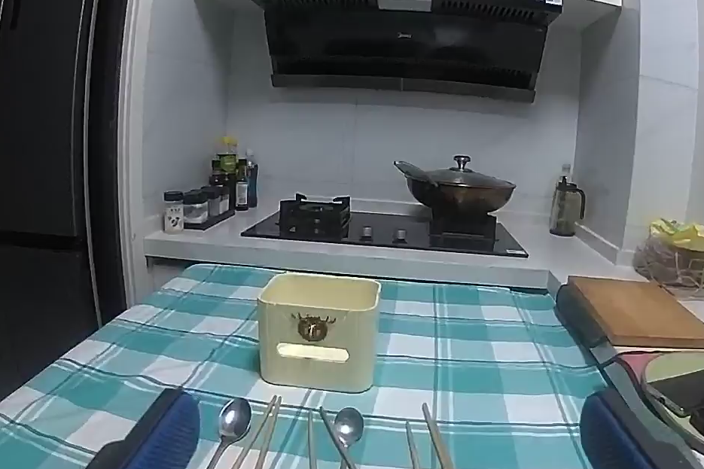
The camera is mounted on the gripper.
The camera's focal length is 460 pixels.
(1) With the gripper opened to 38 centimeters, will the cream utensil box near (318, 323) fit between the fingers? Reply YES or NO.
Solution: YES
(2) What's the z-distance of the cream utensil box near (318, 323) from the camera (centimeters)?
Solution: roughly 58.7 centimeters
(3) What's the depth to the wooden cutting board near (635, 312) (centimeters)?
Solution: roughly 72.6 centimeters
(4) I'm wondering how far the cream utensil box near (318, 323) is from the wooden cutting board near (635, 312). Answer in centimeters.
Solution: roughly 54.3 centimeters
